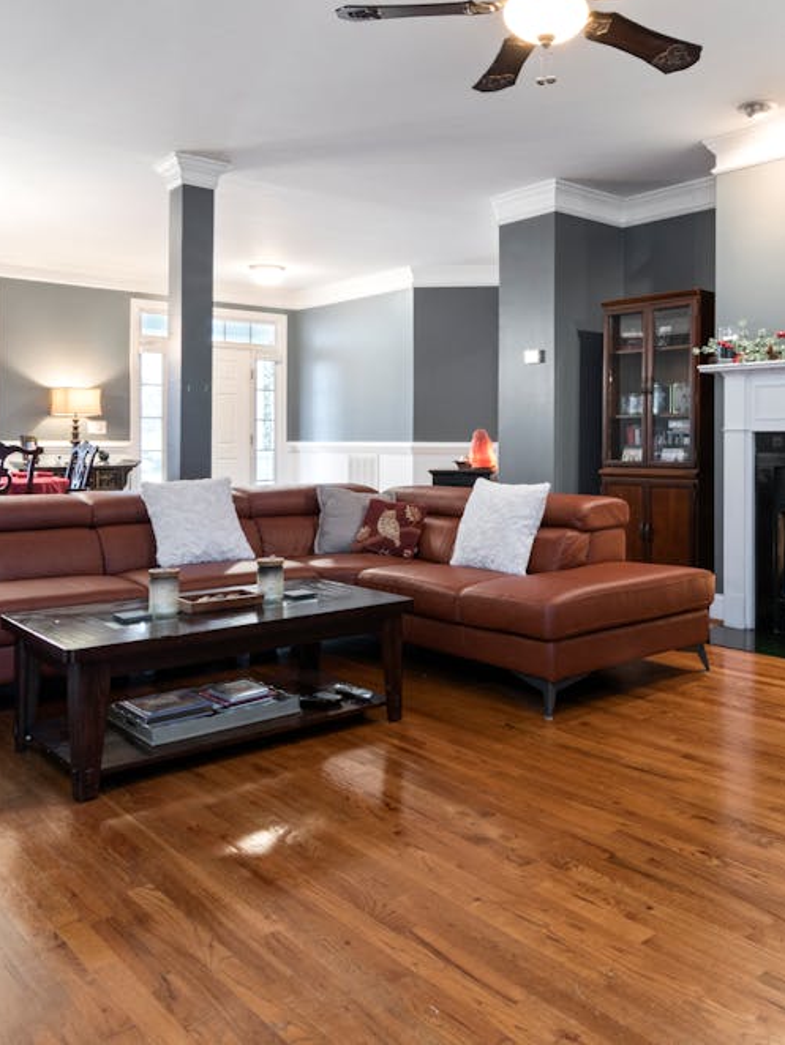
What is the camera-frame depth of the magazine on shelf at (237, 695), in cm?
329.7
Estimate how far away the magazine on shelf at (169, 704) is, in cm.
312.5
